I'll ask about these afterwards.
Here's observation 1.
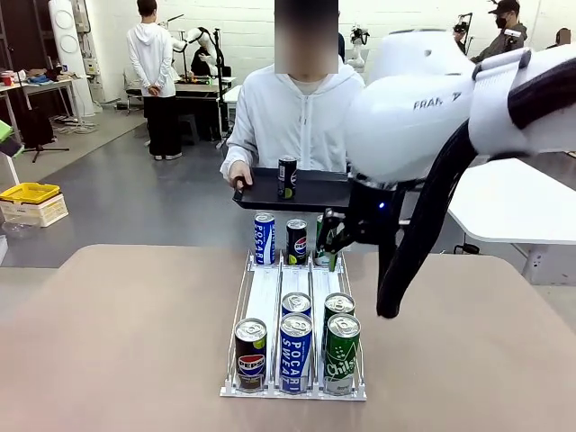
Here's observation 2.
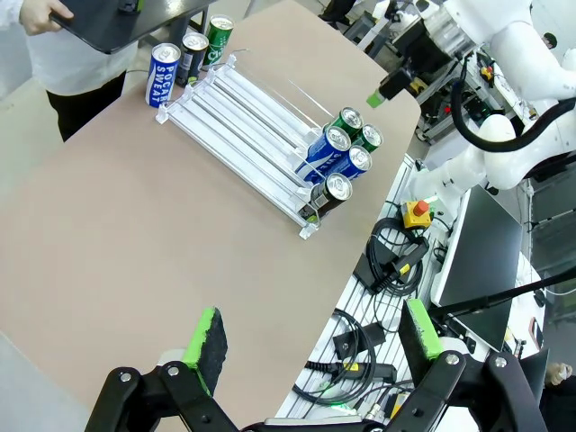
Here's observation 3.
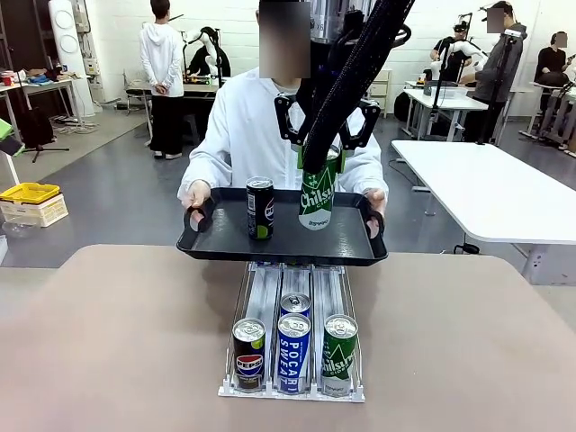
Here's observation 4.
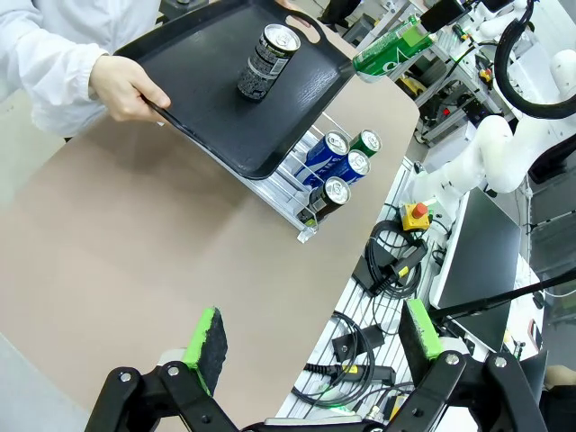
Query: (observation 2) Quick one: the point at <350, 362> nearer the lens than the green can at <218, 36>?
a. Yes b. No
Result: b
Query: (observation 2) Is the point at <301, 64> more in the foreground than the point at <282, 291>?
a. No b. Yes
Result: a
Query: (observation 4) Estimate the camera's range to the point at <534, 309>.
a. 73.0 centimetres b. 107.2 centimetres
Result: b
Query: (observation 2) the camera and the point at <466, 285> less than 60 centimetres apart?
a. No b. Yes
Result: a
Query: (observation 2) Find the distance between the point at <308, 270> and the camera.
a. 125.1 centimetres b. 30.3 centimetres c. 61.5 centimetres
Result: c
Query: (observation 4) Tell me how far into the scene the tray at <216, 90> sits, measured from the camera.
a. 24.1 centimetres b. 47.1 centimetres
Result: b
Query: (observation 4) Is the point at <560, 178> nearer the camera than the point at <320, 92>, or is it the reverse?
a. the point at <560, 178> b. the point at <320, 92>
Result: b
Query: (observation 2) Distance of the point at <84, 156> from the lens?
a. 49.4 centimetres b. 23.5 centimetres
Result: a
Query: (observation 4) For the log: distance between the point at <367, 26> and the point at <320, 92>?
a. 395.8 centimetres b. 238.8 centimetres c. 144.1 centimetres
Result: b
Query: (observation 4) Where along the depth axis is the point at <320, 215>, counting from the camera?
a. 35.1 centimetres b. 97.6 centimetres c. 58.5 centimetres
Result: c
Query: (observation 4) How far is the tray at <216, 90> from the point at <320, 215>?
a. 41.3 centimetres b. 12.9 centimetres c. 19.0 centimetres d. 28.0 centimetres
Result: d
